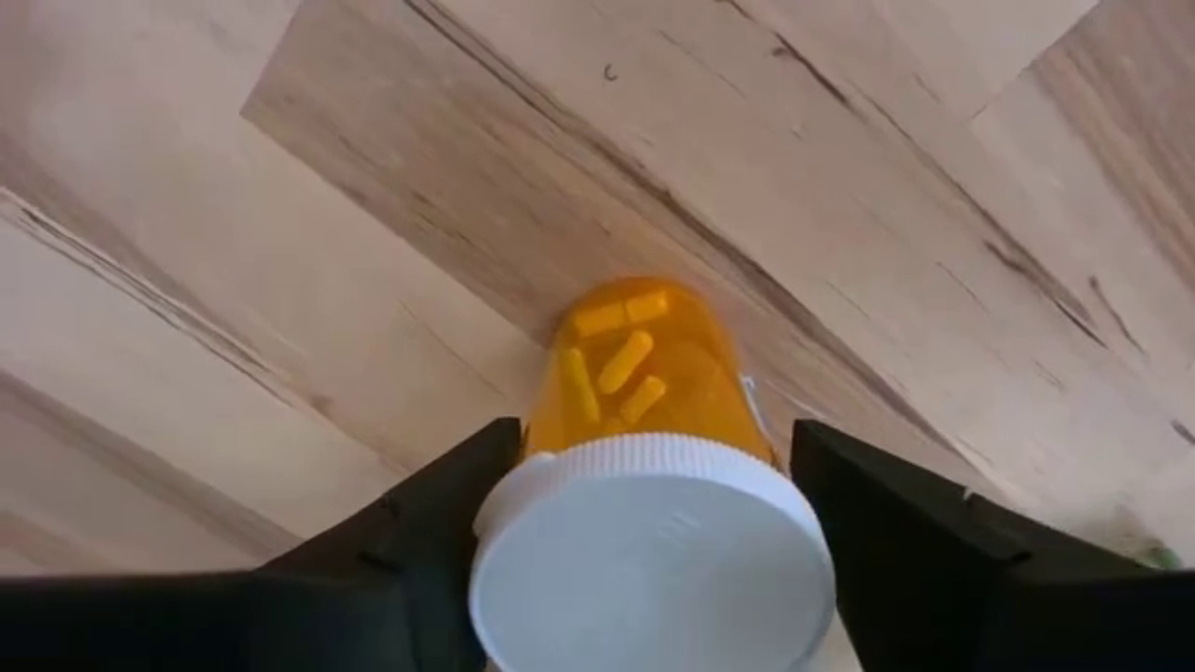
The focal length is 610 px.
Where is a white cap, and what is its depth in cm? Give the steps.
Pixel: (654, 570)
Edge pixels: (478, 552), (828, 552)
Apparent size = 828 − 478 = 350 px
Physical size ≈ 4.1 cm
Depth = focal length × physical size ÷ apparent size = 610 × 4.1 ÷ 350 = 7.1 cm
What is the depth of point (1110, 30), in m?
0.101
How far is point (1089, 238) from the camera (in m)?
0.116
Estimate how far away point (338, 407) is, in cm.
13.9
